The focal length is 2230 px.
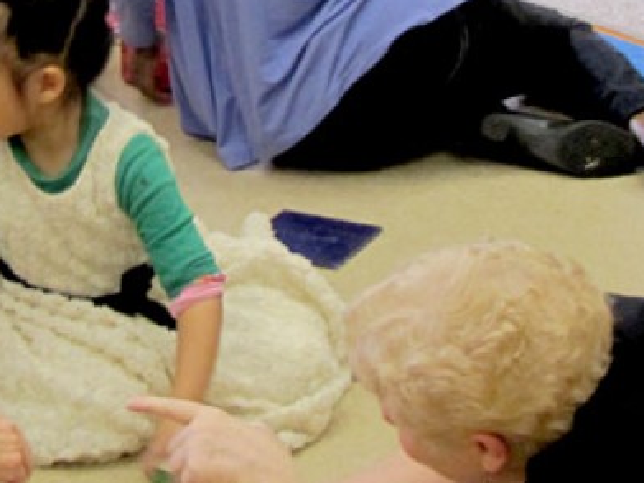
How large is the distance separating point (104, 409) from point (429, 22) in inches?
41.9

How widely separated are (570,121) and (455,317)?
5.73ft

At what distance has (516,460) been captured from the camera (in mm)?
1951

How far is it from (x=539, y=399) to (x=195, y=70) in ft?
5.81

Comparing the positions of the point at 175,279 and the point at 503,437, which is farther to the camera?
the point at 175,279

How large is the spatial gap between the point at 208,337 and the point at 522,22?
1.24 meters

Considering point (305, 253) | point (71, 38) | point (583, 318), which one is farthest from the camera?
point (305, 253)

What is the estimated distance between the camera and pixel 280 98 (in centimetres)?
347

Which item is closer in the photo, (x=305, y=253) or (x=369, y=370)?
(x=369, y=370)

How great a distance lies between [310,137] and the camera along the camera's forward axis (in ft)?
11.4

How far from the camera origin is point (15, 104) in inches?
98.8

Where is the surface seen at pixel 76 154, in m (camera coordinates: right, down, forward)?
(-0.28, -0.10, 2.57)

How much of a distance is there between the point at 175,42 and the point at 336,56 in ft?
0.98

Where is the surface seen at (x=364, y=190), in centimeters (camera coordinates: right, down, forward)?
(7, -8, 347)

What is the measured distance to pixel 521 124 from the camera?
354 cm

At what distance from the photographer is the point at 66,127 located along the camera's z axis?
257 centimetres

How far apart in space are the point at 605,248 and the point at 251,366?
0.75 metres

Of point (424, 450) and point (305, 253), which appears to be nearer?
point (424, 450)

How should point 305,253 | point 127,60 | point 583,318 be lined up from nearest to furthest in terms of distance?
point 583,318 → point 305,253 → point 127,60

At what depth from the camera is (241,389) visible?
2.70m

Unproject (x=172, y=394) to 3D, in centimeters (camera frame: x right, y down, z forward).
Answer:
(-17, 18, 260)

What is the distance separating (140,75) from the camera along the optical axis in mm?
3817

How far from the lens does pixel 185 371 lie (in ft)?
8.37
